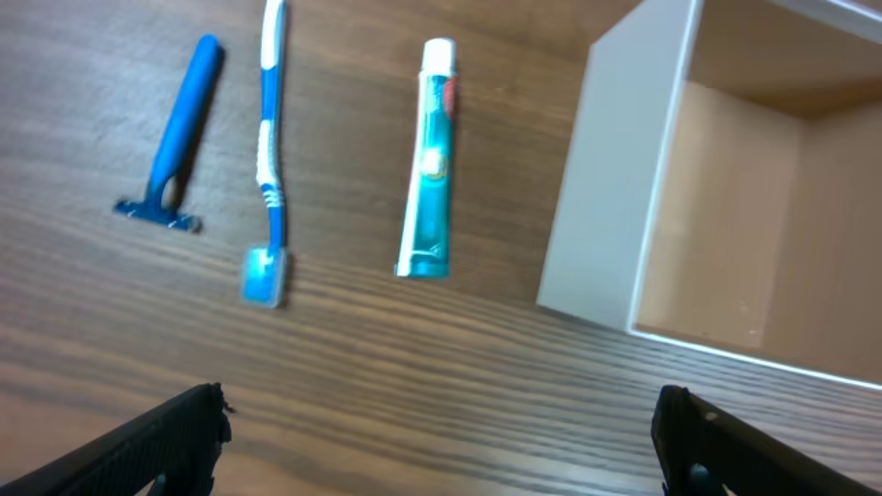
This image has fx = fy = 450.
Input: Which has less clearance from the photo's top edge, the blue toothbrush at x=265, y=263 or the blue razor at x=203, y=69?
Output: the blue razor
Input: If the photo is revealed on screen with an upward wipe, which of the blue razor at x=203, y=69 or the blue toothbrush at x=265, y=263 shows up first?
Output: the blue toothbrush
